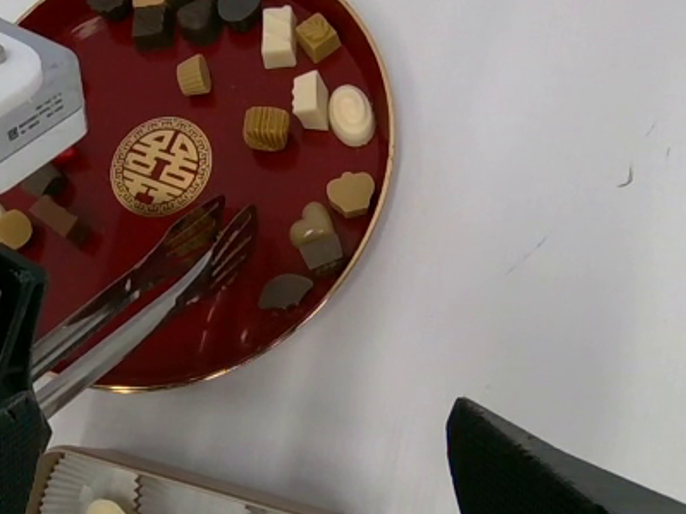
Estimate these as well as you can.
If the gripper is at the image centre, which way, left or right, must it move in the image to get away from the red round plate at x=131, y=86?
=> right
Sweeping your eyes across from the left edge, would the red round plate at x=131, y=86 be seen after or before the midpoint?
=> before
